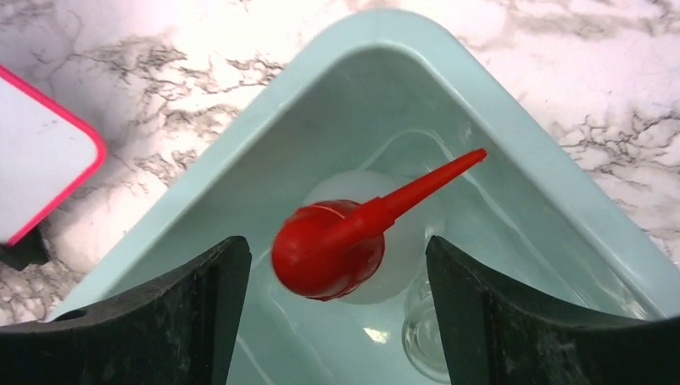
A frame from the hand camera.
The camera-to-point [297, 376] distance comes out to 261 millimeters.
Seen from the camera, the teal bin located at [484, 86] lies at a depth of 102 millimeters.
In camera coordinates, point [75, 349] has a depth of 57 millimeters.
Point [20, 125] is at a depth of 267 millimeters.
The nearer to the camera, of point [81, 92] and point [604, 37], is point [604, 37].
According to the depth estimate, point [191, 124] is 307 millimeters from the camera.
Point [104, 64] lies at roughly 337 millimeters from the camera.
